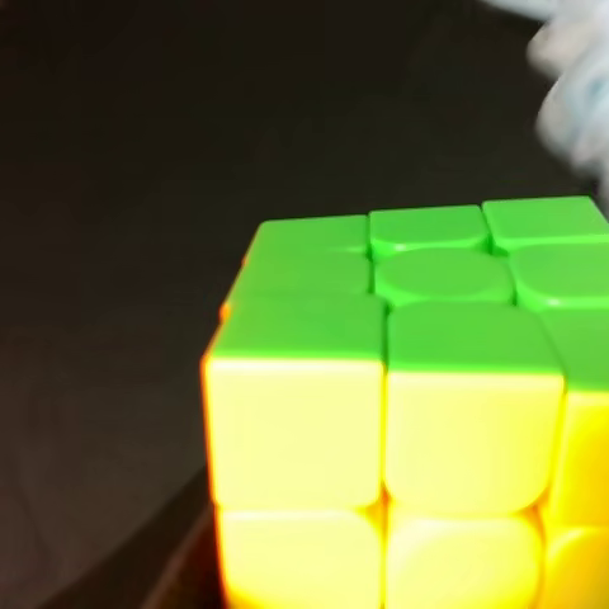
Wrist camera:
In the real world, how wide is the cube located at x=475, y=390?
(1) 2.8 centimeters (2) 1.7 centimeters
(2) 1.7 centimeters
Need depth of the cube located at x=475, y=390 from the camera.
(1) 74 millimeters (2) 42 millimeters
(1) 74 millimeters
